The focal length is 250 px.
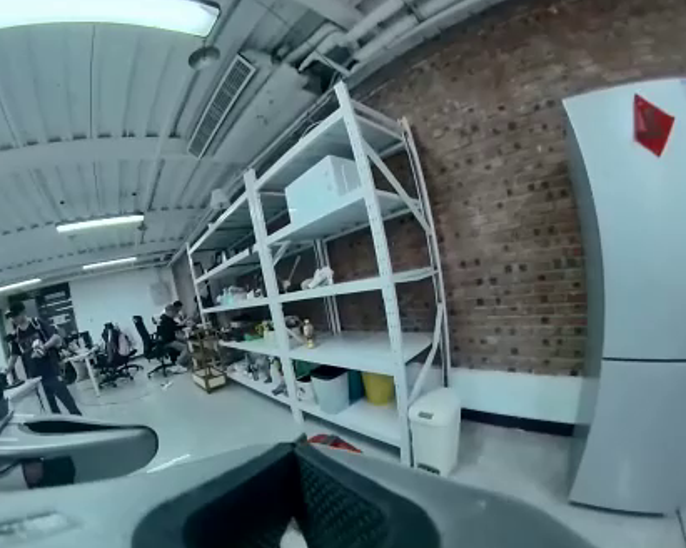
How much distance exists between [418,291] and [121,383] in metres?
4.805

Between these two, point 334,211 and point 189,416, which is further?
point 189,416

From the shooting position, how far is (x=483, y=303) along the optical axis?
1456mm

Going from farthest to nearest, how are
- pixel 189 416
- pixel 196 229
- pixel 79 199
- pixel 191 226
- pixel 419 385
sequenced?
pixel 191 226 → pixel 196 229 → pixel 79 199 → pixel 189 416 → pixel 419 385

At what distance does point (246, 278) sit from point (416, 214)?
2.592 metres

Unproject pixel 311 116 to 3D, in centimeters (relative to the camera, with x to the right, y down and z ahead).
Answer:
(-22.6, -133.8, 200.7)

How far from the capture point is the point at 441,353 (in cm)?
154.7

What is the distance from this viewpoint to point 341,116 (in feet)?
3.798

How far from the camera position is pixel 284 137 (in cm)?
221.8

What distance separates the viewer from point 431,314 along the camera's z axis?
1.685 metres

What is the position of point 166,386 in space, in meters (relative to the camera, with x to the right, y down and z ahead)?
(-2.484, 1.539, 2.759)

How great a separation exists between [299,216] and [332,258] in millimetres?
720

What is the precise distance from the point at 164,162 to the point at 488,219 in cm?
320.8

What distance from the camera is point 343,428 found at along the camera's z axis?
61.96 inches

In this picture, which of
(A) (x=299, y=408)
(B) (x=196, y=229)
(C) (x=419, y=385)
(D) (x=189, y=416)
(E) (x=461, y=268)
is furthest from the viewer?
(B) (x=196, y=229)

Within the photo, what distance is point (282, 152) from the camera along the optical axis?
8.087 feet

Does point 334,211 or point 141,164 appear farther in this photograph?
point 141,164

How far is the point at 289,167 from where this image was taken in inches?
62.46

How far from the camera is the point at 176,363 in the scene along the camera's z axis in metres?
3.586

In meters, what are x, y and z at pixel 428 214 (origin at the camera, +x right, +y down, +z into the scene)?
(0.517, -0.364, 1.543)

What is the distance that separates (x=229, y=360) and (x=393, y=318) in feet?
8.361

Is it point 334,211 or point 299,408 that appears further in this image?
point 299,408

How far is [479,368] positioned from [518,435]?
0.473 meters
